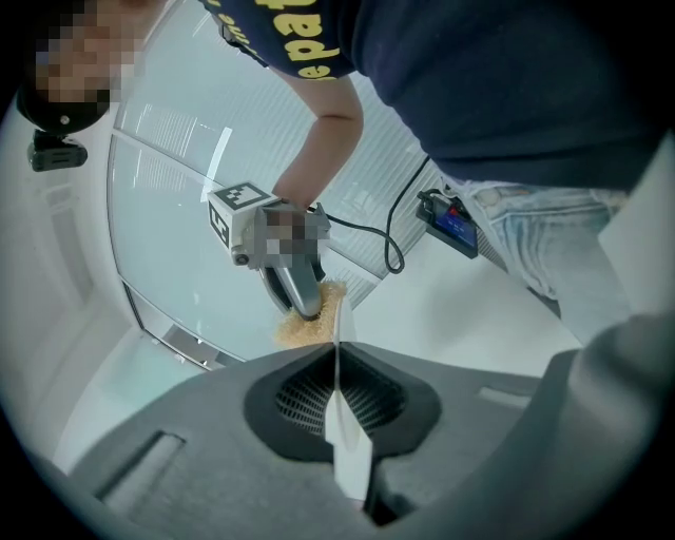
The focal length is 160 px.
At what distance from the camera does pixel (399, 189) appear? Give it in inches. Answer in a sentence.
The range from the camera to pixel (399, 189) is 18.7 in.
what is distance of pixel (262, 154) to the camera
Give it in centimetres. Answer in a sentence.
Pixel (262, 154) lies at roughly 41.7 cm from the camera.
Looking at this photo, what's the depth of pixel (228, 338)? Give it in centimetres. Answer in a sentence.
Along the camera's viewing axis, pixel (228, 338) is 88.8 cm out.
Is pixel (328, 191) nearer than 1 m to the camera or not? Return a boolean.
true
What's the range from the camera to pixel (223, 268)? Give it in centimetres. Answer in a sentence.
Relative to the camera, pixel (223, 268) sits at a depth of 61.3 cm.
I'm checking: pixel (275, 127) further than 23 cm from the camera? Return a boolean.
true
